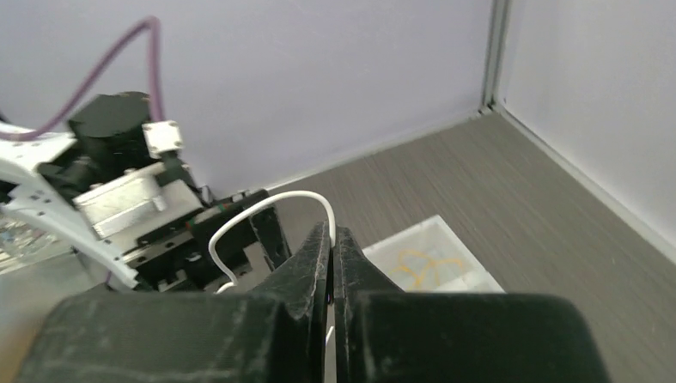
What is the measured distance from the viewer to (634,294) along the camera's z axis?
542 mm

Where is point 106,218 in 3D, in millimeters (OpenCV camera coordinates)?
(-130, 15, 207)

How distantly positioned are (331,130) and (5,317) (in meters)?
0.753

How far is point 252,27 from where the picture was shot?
0.666 metres

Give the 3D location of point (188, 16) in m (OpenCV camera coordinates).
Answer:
(-0.253, -0.296, 0.624)

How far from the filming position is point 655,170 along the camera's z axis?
57.8cm

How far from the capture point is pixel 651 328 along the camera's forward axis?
1.665 ft

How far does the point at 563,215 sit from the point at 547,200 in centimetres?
4.2

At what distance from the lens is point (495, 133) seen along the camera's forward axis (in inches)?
32.74

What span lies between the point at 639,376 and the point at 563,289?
0.133m

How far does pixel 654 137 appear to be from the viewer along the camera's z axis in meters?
0.564

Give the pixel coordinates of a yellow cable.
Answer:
(423,263)

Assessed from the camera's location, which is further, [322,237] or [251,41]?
[251,41]

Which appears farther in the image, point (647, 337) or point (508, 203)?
point (508, 203)

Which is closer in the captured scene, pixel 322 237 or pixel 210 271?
pixel 322 237

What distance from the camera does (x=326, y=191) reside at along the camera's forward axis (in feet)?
2.617

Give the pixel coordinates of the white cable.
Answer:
(295, 194)

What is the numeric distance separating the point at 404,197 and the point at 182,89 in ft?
1.570

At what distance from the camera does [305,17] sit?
26.86 inches
